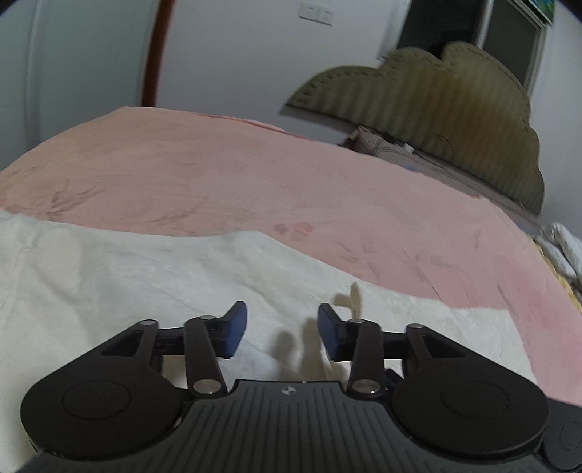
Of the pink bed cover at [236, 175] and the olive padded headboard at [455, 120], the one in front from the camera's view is the pink bed cover.
